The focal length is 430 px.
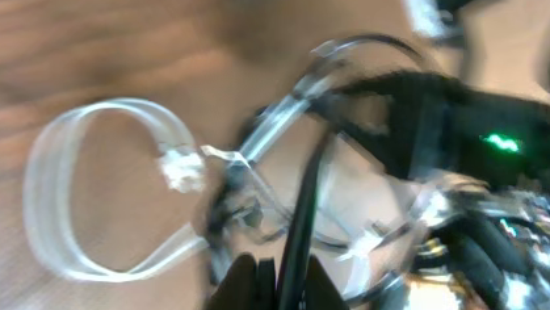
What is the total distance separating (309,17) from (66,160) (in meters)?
0.300

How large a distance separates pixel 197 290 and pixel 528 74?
2.290ft

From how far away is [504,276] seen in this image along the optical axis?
1.814 m

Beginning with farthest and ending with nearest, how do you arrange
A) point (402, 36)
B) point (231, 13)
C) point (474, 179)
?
point (402, 36) → point (231, 13) → point (474, 179)

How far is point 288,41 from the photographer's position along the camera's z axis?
418 millimetres

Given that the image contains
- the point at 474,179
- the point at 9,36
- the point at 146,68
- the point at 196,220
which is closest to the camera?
the point at 9,36

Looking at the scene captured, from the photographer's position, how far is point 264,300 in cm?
8.0

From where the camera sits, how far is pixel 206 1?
32.5cm

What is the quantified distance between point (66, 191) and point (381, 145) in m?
0.186

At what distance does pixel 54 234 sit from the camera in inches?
9.33

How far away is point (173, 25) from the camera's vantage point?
0.981ft

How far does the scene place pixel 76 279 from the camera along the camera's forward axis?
9.82 inches

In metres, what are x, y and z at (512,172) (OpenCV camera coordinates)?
(0.133, 0.010, 0.238)

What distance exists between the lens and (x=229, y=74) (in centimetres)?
35.0

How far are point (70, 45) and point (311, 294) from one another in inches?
8.76

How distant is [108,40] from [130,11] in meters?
0.027

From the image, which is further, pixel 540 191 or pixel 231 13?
pixel 231 13

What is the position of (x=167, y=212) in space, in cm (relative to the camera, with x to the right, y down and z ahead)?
(-7.5, 4.0, 30.2)

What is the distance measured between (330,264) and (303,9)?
0.946ft

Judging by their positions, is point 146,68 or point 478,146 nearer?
point 478,146

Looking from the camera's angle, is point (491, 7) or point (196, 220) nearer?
point (196, 220)

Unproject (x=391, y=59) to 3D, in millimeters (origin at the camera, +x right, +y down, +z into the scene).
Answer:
(182, -149, 656)

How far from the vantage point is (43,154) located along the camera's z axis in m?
0.230
